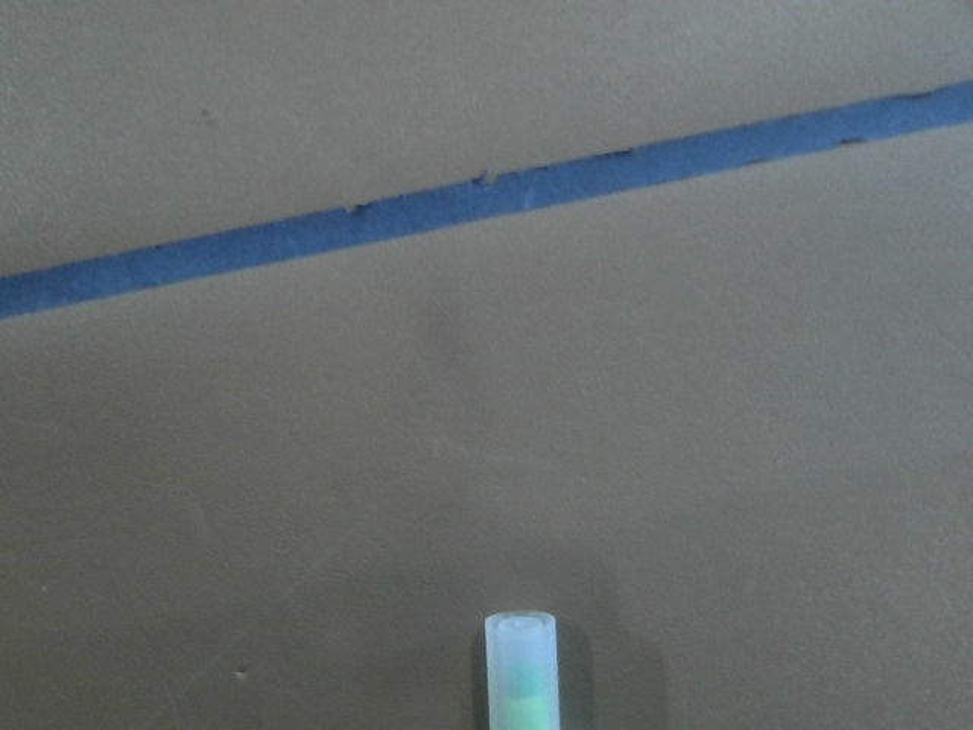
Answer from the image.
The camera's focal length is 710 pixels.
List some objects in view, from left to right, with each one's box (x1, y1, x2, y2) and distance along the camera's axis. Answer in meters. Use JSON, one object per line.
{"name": "blue tape strip", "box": [0, 82, 973, 318], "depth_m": 0.171}
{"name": "translucent plastic tube", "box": [485, 611, 559, 730], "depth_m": 0.155}

